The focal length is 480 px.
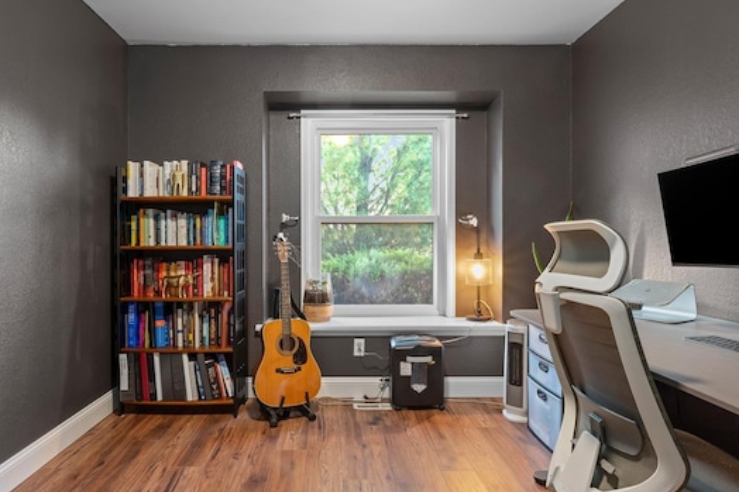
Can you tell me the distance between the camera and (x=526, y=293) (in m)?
3.47

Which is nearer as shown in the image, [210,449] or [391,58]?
[210,449]

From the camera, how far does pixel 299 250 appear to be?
3599 millimetres

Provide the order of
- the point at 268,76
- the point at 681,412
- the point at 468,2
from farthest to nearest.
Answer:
the point at 268,76, the point at 468,2, the point at 681,412

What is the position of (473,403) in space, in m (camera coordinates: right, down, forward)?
(0.71, 1.09, 3.37)

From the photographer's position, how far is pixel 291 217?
11.7 ft

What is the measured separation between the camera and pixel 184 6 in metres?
2.74

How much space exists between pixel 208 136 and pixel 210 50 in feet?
1.99

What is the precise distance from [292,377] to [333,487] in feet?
2.92

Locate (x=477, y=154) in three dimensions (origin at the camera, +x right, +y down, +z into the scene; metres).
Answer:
(0.82, -0.71, 3.72)

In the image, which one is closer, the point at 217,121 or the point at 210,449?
the point at 210,449

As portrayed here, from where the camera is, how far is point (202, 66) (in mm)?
3285

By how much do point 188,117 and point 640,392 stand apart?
10.2 ft

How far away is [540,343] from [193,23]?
2.86 meters

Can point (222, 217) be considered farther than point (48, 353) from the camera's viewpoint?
Yes

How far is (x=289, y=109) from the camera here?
11.8 feet

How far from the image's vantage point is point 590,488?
1309mm

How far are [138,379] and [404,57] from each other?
281cm

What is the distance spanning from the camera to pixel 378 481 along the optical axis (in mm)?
2226

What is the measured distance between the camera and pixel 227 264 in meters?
3.04

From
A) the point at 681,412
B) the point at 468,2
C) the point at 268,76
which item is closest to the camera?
the point at 681,412

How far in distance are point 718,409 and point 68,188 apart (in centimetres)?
336

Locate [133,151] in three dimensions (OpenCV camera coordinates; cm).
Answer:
(-167, -67, 326)
